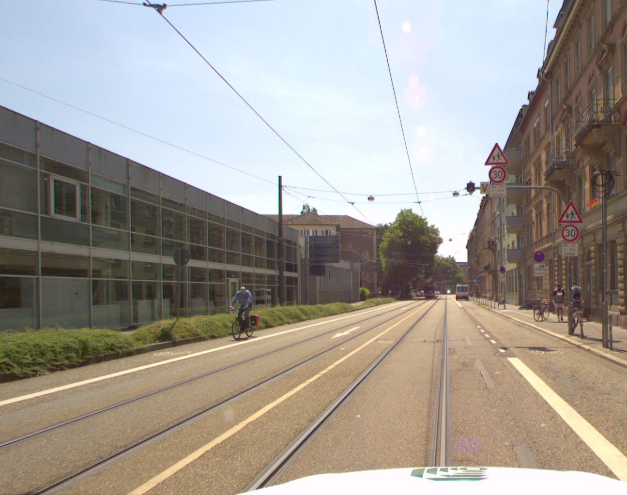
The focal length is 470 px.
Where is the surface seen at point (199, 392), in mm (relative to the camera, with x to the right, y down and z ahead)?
(-1671, 2284, 8012)

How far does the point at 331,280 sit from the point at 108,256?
36.5 meters

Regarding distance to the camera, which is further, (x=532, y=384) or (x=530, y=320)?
(x=530, y=320)

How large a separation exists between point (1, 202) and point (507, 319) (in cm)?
2116

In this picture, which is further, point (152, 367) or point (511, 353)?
point (152, 367)

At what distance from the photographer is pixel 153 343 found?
15567 mm

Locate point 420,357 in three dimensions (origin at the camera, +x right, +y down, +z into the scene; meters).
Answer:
(2.51, 2.54, 10.59)

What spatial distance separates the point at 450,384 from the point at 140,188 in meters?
19.2

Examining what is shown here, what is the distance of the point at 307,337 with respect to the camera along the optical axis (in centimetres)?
1685

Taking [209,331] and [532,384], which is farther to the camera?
[209,331]

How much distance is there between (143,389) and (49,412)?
138cm

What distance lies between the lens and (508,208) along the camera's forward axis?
45.8 meters

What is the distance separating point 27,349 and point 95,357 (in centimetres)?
149

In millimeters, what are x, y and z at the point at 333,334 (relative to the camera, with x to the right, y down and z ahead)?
(879, 3195, 17626)

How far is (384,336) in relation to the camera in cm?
1591

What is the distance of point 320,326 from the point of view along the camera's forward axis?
2268 centimetres

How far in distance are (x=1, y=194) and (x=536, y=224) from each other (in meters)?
28.5

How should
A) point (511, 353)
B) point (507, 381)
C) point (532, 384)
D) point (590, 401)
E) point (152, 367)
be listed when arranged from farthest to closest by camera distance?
1. point (152, 367)
2. point (511, 353)
3. point (507, 381)
4. point (532, 384)
5. point (590, 401)

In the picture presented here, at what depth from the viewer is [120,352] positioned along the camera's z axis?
1330 cm

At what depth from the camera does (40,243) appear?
721 inches

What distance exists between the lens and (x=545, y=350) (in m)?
10.9

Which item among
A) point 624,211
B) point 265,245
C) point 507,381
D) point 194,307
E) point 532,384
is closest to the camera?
point 532,384

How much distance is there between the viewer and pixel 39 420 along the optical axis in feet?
22.5
